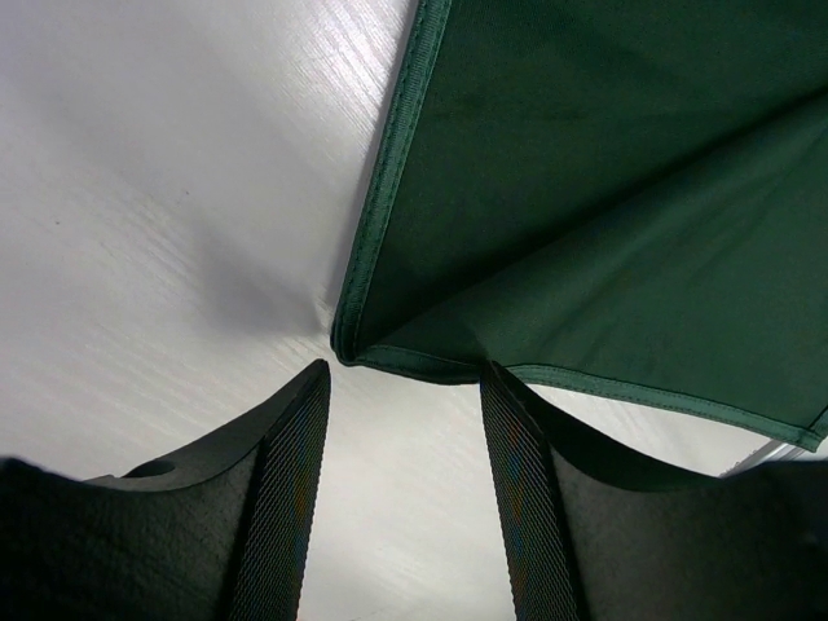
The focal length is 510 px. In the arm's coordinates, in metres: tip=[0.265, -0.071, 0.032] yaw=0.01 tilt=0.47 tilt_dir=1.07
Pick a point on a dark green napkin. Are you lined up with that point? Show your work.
Dark green napkin: at (597, 210)
Spot straight below the gripper: (393, 352)
Offset right in the image ≈ 0.068 m
Offset up in the image ≈ 0.040 m
Image right, in the arm's axes = (cos(yaw), sin(yaw)) = (cos(0.01), sin(0.01)) = (1.000, 0.010)
Image up, in the arm's axes = (-sin(yaw), cos(yaw)) = (-0.010, 1.000)
Move = offset right × image right + offset up × image up = 0.068 × (1.000, 0.010) + 0.040 × (-0.010, 1.000) = (0.068, 0.041) m
New position = tip + move = (0.265, -0.071) + (0.068, 0.041) = (0.333, -0.030) m
Distance to move = √(0.068² + 0.041²) = 0.079 m
Lined up (within 0.02 m)? 0.079 ≥ 0.02, so no
